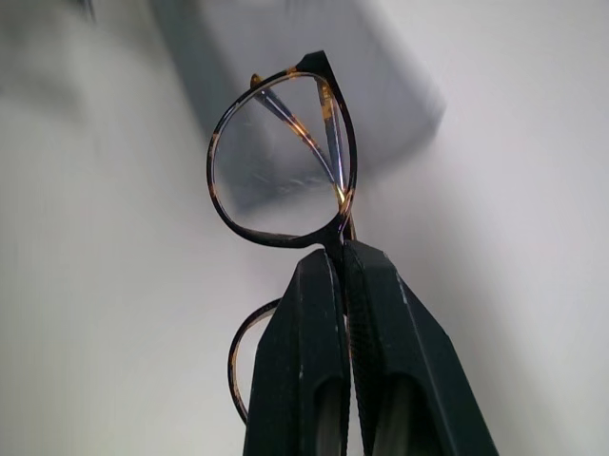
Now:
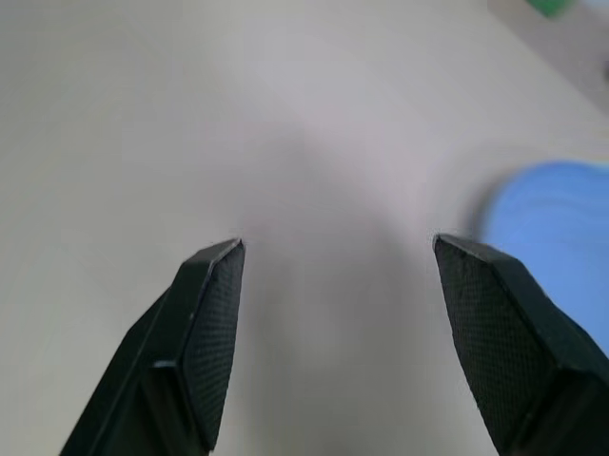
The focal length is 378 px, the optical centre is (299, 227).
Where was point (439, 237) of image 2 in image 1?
on the gripper
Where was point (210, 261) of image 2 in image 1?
on the gripper
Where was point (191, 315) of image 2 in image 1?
on the gripper
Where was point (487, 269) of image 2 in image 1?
on the gripper
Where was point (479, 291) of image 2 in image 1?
on the gripper
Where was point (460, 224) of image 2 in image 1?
out of view
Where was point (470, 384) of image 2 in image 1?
on the gripper
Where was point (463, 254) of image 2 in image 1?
on the gripper
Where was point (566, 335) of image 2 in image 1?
on the gripper
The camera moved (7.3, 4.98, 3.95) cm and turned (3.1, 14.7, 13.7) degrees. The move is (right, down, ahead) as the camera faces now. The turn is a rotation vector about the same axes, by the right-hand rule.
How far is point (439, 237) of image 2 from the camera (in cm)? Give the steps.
In image 1: it moves with the camera, so can't triangulate
Depth by eye: about 10.0 cm
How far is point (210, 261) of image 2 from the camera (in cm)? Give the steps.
In image 1: it moves with the camera, so can't triangulate
Depth by eye: about 7.6 cm
